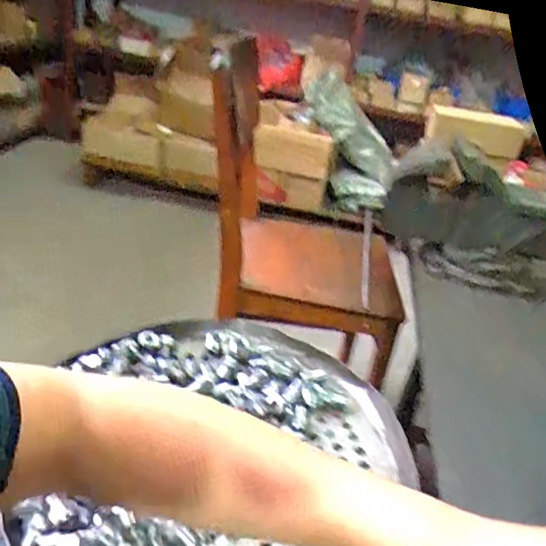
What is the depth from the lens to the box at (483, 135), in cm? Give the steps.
Opposite edges: (426, 120), (524, 142)
Real size across the view ≈ 18.8 cm
Size in pixels = √((524 - 426)² + (142 - 120)²) = 100 px
Focal length ≈ 520 px
Depth = focal length · real size / size in pixels = 520 · 18.8 / 100 = 97.8 cm
